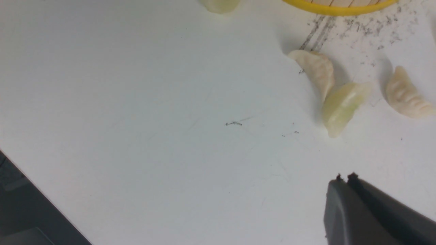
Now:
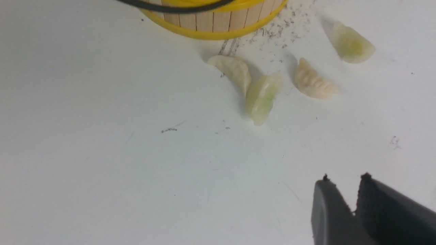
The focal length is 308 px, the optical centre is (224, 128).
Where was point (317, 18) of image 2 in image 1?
[427, 19]
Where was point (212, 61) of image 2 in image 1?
[294, 55]
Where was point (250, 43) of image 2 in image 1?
[340, 37]
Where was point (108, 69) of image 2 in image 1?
[181, 47]
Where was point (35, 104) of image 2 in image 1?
[105, 74]
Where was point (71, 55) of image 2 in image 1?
[146, 26]
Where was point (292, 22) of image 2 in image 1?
[395, 20]
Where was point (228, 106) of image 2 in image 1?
[302, 108]
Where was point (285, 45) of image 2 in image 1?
[382, 46]
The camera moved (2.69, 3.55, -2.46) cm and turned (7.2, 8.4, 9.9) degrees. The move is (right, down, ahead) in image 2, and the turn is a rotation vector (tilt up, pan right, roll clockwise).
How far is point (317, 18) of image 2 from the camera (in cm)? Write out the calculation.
In image 1: (427, 19)
Lens distortion: small
Corrected for the turn = (427, 19) rotated by (-7.2, -8.4, -9.9) degrees = (346, 41)
Disparity in x = 346 − 317 = 29 px
Pixels from centre = 346 − 224 = 122 px
Depth = (focal length × move right − pixels from centre × move ahead) / disparity = (308 × 2.69 − 122 × (-2.46)) / 29 = (828.52 − (-300.12)) / 29 = 1128.64 / 29 = 38.9 cm
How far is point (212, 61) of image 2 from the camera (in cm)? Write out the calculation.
In image 1: (294, 55)
Lens distortion: small
Corrected for the turn = (294, 55) rotated by (-7.2, -8.4, -9.9) degrees = (237, 89)
Disparity in y = 89 − 61 = 28 px
Pixels from centre = 89 − 128 = -39 px
Depth = (focal length × move down − pixels from centre × move ahead) / disparity = (308 × 3.55 − (-39) × (-2.46)) / 28 = (1093.4 − 95.94) / 28 = 997.46 / 28 = 35.6 cm
